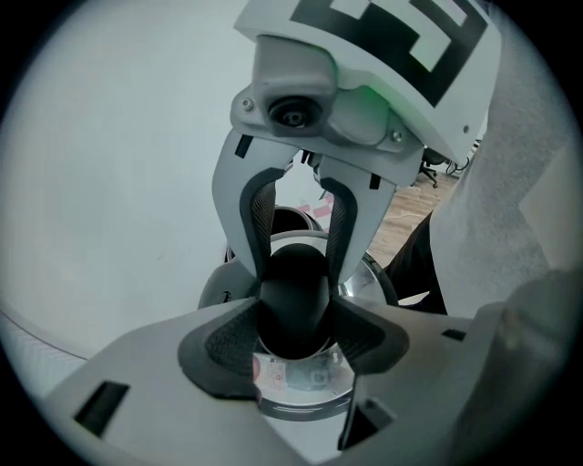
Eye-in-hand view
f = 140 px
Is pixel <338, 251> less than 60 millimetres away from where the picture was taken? No
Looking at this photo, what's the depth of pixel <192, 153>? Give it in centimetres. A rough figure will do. Approximately 45 centimetres
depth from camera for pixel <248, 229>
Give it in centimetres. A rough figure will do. Approximately 11 centimetres
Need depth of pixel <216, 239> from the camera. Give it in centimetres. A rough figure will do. Approximately 65 centimetres
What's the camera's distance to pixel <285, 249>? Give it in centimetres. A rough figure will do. Approximately 11 centimetres
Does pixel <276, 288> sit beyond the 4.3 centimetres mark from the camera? Yes
